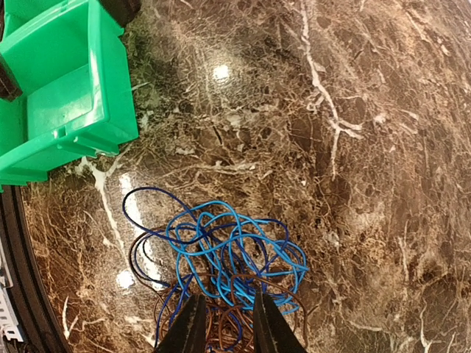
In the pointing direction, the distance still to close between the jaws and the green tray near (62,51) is 15.4 centimeters.
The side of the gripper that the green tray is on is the left.
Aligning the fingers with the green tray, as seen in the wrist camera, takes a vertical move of 11.6 centimeters up.
